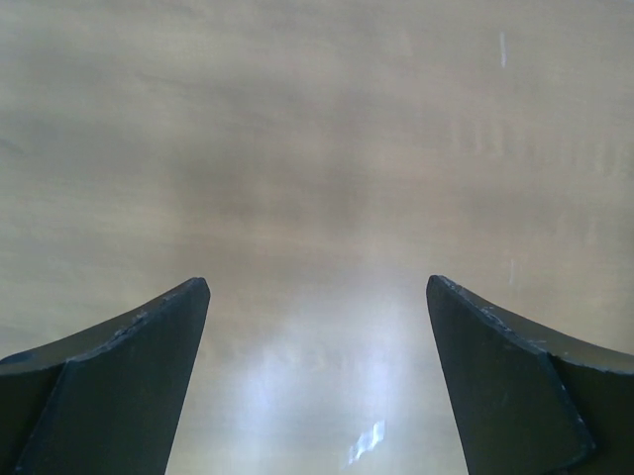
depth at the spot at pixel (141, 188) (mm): 318
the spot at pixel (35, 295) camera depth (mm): 304
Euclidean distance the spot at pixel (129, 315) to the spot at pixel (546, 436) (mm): 101
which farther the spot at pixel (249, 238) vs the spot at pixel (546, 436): spot at pixel (249, 238)
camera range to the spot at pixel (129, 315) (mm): 104
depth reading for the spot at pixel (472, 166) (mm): 363
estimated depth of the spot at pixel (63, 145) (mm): 310
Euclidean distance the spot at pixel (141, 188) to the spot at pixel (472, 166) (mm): 296
